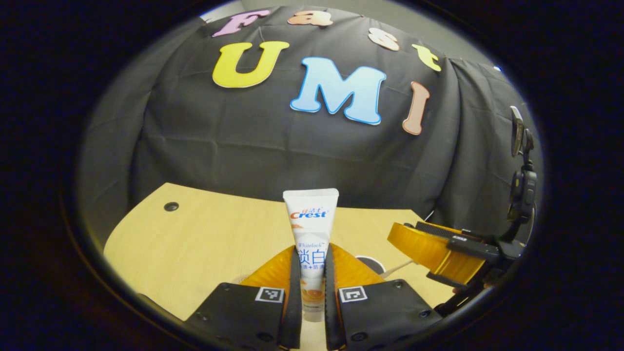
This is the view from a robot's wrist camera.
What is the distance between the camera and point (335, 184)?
0.768 m.
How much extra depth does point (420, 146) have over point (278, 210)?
0.193 m.
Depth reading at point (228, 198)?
0.531 m.
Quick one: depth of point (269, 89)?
0.585 m.
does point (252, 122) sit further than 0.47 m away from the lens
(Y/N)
Y.
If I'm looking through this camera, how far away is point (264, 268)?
0.089 m.
